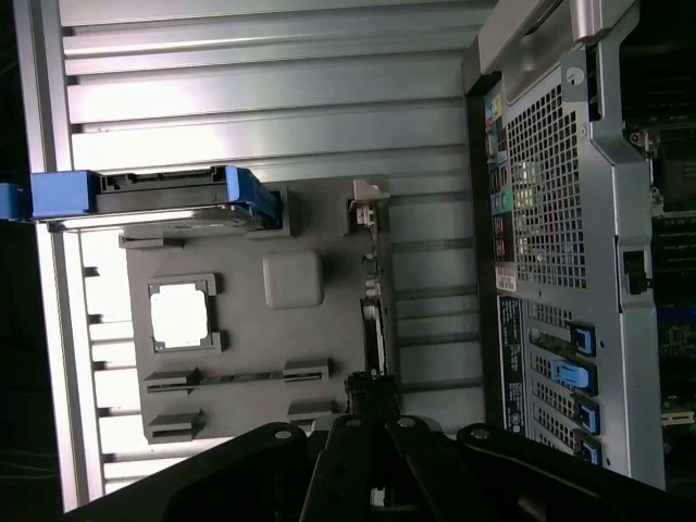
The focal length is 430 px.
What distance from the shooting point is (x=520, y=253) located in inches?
11.70

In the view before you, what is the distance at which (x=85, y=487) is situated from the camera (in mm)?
365

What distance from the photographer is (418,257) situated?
360 millimetres

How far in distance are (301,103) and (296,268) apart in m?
0.196

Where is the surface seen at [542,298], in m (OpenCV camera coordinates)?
(0.124, 0.020, 0.270)

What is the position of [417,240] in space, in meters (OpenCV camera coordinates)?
(0.059, -0.021, 0.359)

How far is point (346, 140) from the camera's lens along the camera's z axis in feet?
1.168

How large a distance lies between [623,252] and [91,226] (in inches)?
10.05

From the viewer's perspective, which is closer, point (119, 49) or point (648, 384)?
point (648, 384)

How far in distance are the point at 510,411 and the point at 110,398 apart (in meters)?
0.336

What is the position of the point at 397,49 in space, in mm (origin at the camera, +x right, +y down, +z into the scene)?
(42, -180, 352)

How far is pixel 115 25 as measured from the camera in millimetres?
352

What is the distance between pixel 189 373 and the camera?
0.340 metres

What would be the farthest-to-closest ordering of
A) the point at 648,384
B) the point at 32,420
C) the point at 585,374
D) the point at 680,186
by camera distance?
the point at 32,420
the point at 680,186
the point at 585,374
the point at 648,384

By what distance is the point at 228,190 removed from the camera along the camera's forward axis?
0.637 ft

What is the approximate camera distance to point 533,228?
0.278m

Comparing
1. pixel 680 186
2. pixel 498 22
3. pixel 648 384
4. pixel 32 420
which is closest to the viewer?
pixel 648 384

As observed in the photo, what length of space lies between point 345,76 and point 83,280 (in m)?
0.278

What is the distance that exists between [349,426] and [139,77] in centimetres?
36.1

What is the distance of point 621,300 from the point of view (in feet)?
0.637

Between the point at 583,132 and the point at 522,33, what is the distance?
0.078m

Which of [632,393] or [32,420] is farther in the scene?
[32,420]
